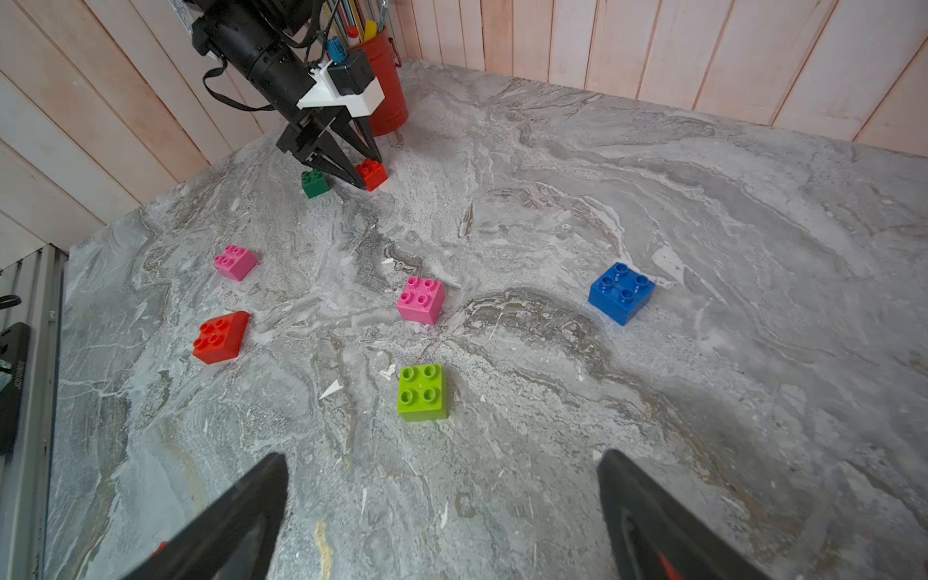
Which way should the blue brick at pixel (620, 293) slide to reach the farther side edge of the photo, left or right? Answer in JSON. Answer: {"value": "left"}
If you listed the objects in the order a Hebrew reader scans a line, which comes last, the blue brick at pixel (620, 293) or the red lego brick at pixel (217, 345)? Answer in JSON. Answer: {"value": "the red lego brick"}
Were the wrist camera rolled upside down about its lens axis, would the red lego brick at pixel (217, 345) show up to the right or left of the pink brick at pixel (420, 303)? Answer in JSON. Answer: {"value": "right"}
